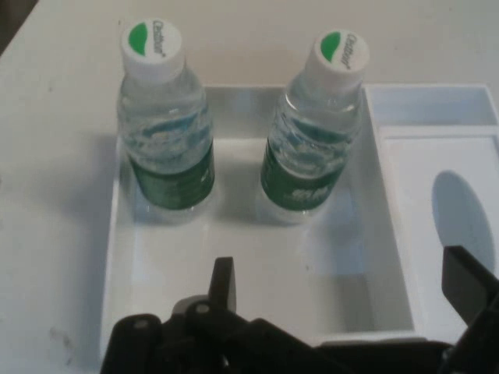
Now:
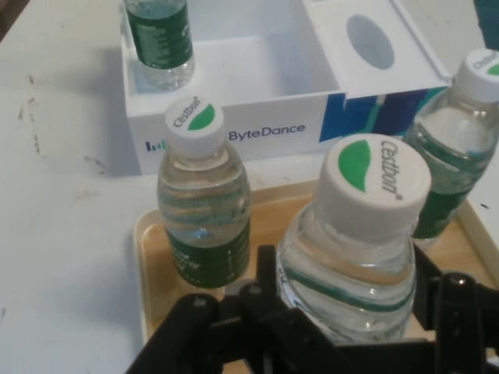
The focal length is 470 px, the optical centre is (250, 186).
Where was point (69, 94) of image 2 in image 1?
[45, 211]
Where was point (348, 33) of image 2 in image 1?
[432, 198]
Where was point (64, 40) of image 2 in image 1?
[49, 115]
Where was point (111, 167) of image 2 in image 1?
[85, 350]
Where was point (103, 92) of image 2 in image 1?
[90, 212]
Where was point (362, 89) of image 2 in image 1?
[445, 322]
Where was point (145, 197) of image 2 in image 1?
out of view
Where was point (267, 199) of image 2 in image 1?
out of view
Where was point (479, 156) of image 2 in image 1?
out of view
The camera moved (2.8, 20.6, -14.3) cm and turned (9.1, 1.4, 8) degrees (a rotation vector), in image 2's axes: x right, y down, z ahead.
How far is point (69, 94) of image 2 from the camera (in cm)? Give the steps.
In image 1: (45, 211)
Lens distortion: small
Corrected for the turn = (45, 211) rotated by (-9.1, -1.4, -8) degrees = (37, 318)
Shift in y = 318 - 94 = 224 px
Pixels from centre = 318 - 186 = 132 px
Depth = (focal length × move down - pixels from centre × move ahead) / shift = (470 × 20.6 - 132 × (-14.3)) / 224 = (9682 - (-1887.6)) / 224 = 11569.6 / 224 = 51.6 cm
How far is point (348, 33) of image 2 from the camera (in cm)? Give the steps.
In image 1: (432, 198)
Lens distortion: small
Corrected for the turn = (432, 198) rotated by (-9.1, -1.4, -8) degrees = (426, 248)
Shift in y = 248 - 33 = 215 px
Pixels from centre = 248 - 186 = 62 px
Depth = (focal length × move down - pixels from centre × move ahead) / shift = (470 × 20.6 - 62 × (-14.3)) / 215 = (9682 - (-886.6)) / 215 = 10568.6 / 215 = 49.2 cm
